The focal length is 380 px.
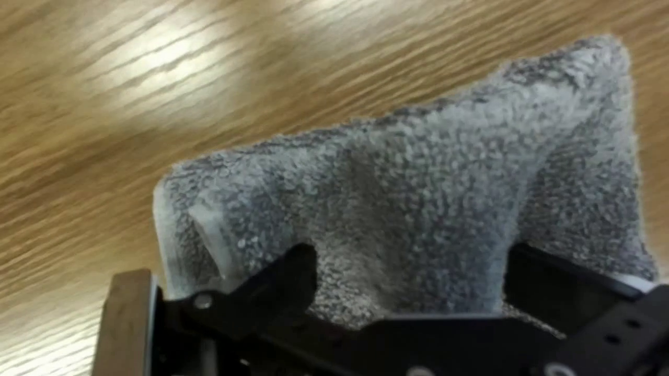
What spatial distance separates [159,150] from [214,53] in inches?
1.71

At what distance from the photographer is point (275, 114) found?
14.9cm

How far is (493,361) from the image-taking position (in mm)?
82

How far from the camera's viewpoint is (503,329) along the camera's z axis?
9.1cm

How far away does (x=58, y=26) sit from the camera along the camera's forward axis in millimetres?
139

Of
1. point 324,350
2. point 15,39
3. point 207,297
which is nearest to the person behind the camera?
point 324,350

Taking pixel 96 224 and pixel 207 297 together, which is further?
pixel 96 224

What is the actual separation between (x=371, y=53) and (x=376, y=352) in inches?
4.26

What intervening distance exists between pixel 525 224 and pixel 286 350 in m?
0.101

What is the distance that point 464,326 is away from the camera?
9.3 cm

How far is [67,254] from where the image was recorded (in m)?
0.163

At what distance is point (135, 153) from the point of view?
0.152m

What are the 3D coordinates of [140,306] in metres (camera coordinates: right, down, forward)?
(-0.047, 0.028, 0.092)

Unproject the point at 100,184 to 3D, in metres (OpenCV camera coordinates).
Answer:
(-0.095, -0.002, 0.155)

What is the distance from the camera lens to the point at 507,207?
133mm

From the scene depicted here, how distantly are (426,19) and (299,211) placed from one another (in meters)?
0.085

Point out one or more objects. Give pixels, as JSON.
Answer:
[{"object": "cloth", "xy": [407, 182]}]
